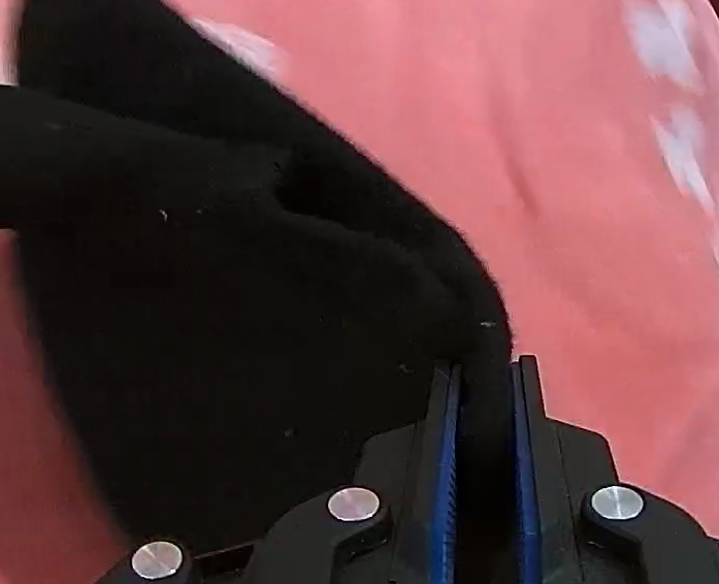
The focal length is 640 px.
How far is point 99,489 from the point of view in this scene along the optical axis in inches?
9.94

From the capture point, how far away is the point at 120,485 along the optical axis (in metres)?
0.25

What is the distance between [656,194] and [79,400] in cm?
55.0

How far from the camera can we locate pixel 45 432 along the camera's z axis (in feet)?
0.84

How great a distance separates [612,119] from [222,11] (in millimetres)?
406

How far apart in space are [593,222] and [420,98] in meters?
0.20

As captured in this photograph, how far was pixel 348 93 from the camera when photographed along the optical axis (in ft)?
1.68

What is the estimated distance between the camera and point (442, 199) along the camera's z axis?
498mm

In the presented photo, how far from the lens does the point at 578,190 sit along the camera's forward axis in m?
0.57

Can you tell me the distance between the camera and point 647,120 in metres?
0.62

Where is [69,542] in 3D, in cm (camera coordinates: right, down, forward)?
(-12.8, 10.8, 23.8)

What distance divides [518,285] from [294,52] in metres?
0.27

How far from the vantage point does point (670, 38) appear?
63.6 centimetres

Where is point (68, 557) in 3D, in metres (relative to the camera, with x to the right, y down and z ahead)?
(-0.128, 0.114, 0.235)

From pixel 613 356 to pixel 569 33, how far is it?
1.215 feet

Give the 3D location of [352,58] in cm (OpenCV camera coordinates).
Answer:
(-1.1, -21.0, 55.1)

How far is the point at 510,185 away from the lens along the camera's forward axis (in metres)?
0.57

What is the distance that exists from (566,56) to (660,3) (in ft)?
0.51
